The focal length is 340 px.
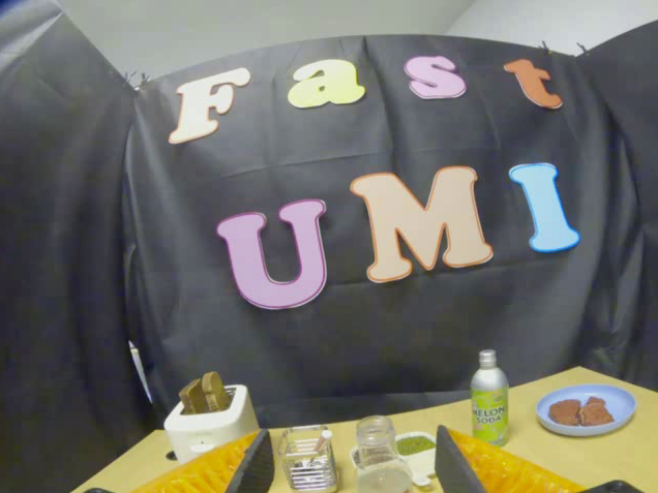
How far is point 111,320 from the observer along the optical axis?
2.431ft

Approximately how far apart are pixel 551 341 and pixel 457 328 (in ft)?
0.924

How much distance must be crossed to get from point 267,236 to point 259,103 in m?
0.489

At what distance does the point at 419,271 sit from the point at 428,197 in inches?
8.76

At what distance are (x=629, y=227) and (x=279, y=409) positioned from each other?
1212mm

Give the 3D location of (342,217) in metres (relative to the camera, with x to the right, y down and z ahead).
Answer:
(0.034, -0.084, 0.845)

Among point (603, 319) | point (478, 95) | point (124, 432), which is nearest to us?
point (124, 432)

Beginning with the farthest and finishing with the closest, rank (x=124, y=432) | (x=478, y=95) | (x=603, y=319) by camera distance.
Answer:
1. (x=478, y=95)
2. (x=603, y=319)
3. (x=124, y=432)

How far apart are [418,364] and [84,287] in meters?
0.869

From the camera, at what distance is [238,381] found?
30.66 inches

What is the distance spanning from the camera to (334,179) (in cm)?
86.9

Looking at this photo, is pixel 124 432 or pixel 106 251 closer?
pixel 124 432

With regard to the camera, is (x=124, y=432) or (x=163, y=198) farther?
(x=163, y=198)

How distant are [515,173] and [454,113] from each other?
0.893ft

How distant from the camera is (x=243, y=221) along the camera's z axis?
33.90 inches

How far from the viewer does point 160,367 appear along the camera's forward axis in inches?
31.31

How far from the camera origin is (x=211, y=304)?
82.4 cm

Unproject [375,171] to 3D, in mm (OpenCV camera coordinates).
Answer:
(115, -230, 865)

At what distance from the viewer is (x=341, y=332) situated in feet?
2.578

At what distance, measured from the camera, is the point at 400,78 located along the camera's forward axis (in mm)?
938

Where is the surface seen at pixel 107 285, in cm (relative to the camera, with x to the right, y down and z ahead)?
(-59.6, 8.9, 76.3)

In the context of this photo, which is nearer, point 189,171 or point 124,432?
point 124,432

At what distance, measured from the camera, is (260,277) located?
82.7cm
